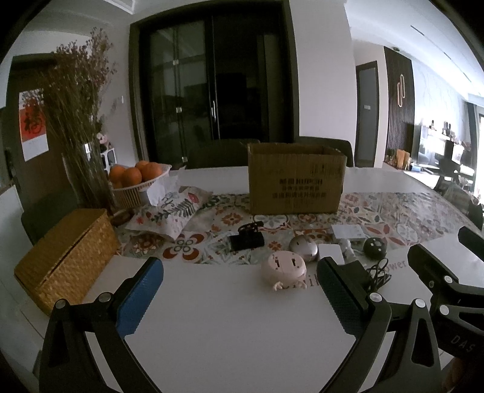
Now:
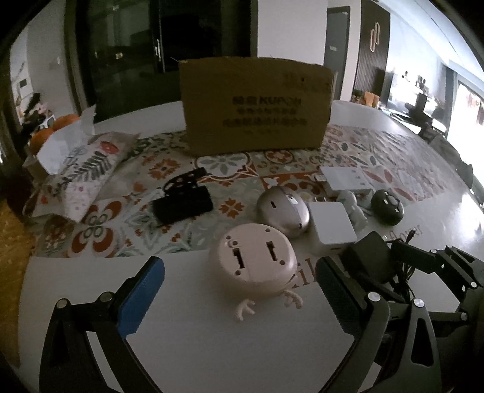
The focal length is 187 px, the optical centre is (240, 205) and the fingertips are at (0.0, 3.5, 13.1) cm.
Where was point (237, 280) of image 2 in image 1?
[276, 271]
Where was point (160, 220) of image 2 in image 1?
[233, 247]
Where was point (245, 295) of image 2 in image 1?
[279, 280]
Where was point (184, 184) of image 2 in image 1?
[250, 229]
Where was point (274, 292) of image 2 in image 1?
[293, 279]
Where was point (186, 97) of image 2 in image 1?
[252, 177]
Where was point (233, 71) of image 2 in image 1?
[281, 163]
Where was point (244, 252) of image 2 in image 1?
[280, 261]
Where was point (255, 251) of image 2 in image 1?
[285, 261]
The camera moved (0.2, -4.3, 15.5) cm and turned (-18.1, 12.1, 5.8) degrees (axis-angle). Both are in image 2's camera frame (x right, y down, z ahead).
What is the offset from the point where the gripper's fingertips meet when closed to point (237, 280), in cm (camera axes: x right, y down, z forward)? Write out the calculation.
Same point in image 1: (276, 271)
Lens distortion: small
With the camera's turn undone = (276, 271) rotated by (18.1, -12.1, -5.8) degrees = (238, 207)
Shift in y = 207 − 280 = -73 px
Pixels from centre = 207 − 205 = 2 px
Depth = (focal length × move down − pixels from centre × move ahead) ÷ shift = (187 × (-4.3) − 2 × 15.5) ÷ (-73) = (-804.1 − 31) ÷ (-73) = -835.1 ÷ (-73) = 11.4 cm
Right of the camera ≈ -0.2 cm
Down from the camera ≈ 4.8 cm
From the fingertips = (right, down, depth) − fingertips = (-0.2, 4.8, 11.4) − (0.0, 3.5, 13.1) = (-0.2, 1.3, -1.7) cm
If I closed now, would that point be between the fingertips? yes
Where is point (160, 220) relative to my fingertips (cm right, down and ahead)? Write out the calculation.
Same point in image 1: (233, 247)
Lens distortion: too large to triangulate
Estimated depth ≈ 18.6 cm
Right of the camera ≈ -8.5 cm
Down from the camera ≈ 1.6 cm
From the fingertips = (right, down, depth) − fingertips = (-8.5, 1.6, 18.6) − (0.0, 3.5, 13.1) = (-8.5, -1.9, 5.5) cm
If I closed now, would that point be between the fingertips? no
